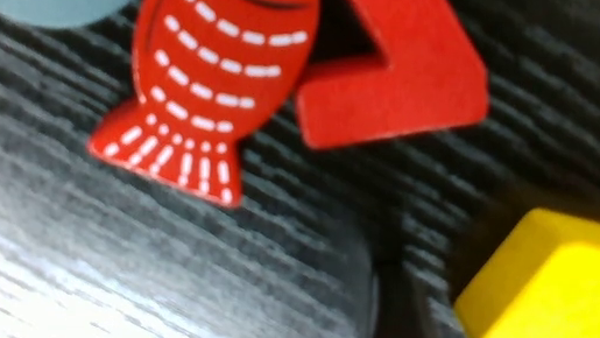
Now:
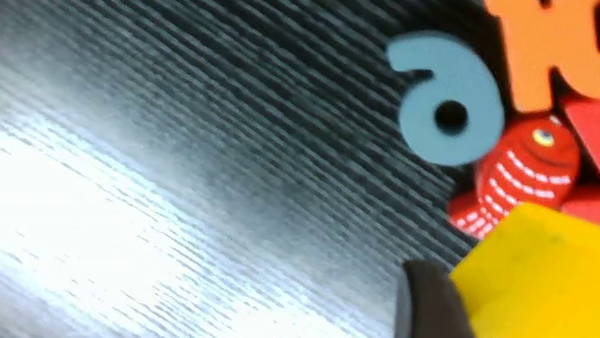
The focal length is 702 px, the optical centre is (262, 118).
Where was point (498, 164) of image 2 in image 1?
[166, 19]
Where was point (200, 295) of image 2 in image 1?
out of view
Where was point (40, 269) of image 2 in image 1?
out of view
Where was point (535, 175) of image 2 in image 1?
[240, 34]
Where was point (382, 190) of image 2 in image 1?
out of view
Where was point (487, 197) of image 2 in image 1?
[156, 92]
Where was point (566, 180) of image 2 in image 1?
[301, 38]
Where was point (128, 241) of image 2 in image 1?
out of view
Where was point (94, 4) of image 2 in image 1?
out of view
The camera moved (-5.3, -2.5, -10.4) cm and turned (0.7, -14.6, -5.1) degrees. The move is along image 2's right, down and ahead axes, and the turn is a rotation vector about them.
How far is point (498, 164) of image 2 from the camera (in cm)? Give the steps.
In image 1: (166, 19)
Lens distortion: small
Corrected for the turn = (166, 19) rotated by (-0.7, 14.6, 5.1) degrees = (354, 28)
Shift in x = 354 - 498 = -144 px
Pixels from centre = 354 - 262 = 92 px
Depth = (focal length × move right - pixels from centre × move ahead) / shift = (702 × (-5.3) - 92 × (-10.4)) / (-144) = (-3720.6 - (-956.8)) / (-144) = -2763.8 / (-144) = 19.2 cm
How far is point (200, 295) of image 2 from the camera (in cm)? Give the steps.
In image 1: out of view, so can't triangulate
Depth ≈ 24.2 cm
